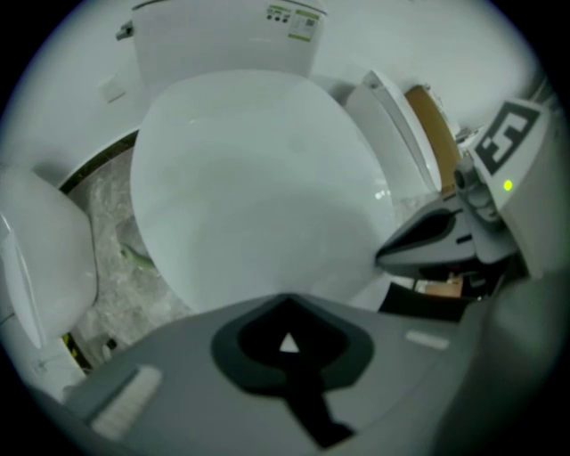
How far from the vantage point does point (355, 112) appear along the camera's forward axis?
50.9 centimetres

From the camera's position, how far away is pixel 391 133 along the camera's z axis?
42.3 centimetres

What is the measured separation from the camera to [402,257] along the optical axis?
0.12 metres

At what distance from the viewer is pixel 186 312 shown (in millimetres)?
468

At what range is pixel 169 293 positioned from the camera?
0.44 m

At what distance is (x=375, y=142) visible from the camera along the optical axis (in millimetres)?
522

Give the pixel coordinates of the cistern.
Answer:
(223, 35)
